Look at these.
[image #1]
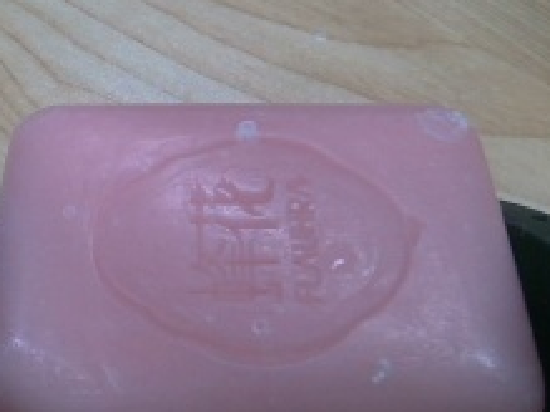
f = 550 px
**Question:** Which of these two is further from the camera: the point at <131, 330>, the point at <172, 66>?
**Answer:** the point at <172, 66>

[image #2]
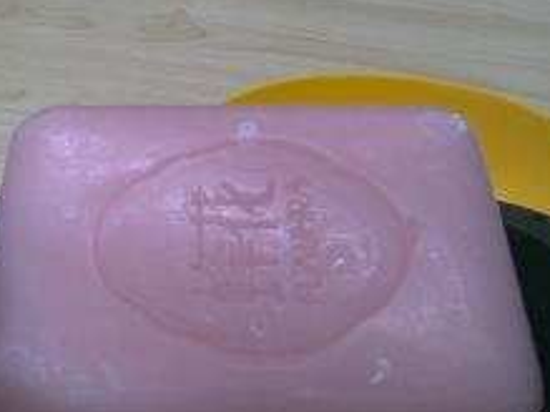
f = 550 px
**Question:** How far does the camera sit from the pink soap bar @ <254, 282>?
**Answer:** 7.1cm

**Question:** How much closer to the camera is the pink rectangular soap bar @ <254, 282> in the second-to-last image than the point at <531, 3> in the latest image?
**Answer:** 21.4cm

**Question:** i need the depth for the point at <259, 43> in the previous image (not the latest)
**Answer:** 12.8cm

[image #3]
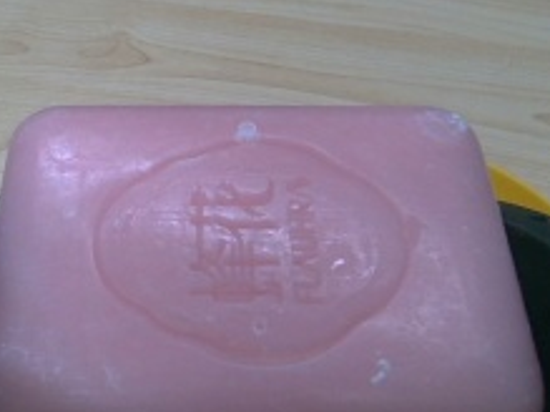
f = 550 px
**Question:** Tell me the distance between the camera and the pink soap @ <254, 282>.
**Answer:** 7.2cm

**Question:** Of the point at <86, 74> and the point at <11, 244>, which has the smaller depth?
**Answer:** the point at <11, 244>

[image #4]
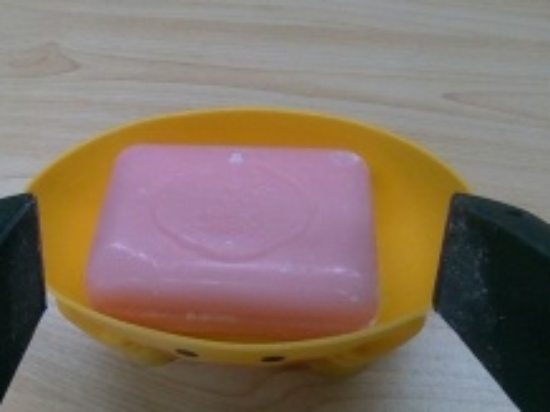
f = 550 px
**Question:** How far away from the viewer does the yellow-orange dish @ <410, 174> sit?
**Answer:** 16.3cm

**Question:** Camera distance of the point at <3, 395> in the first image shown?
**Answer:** 6.3cm

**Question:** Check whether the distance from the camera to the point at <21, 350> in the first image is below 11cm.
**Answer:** yes

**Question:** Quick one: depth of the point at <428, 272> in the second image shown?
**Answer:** 7.6cm

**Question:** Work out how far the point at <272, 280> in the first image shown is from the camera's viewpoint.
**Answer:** 7.1cm

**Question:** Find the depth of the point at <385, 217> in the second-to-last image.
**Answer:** 7.8cm

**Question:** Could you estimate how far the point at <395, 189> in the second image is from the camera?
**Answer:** 8.0cm

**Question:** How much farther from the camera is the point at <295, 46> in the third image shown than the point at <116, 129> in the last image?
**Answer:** 9.9cm

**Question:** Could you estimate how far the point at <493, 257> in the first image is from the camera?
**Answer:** 7.9cm

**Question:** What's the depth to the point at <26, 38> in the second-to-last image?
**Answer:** 27.2cm

